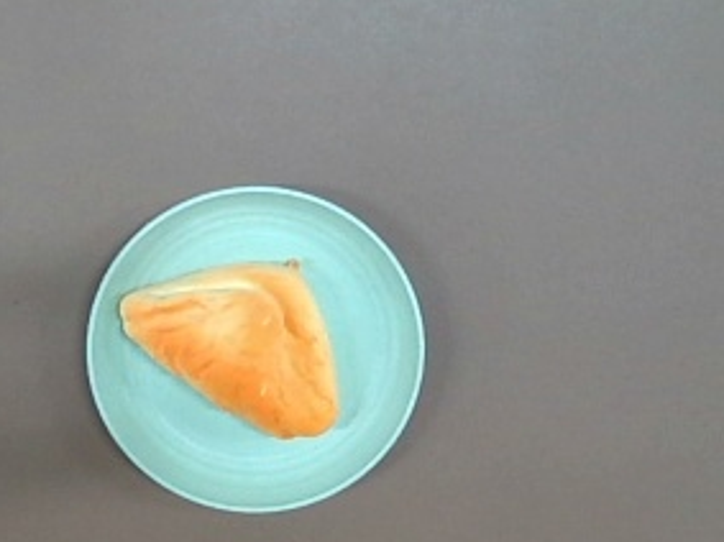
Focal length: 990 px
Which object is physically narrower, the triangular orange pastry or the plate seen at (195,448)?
The triangular orange pastry.

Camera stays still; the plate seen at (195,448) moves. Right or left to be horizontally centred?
Right.

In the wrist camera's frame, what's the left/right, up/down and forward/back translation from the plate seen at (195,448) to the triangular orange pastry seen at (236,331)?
2.6 cm right / 7.2 cm up / 5.2 cm back.

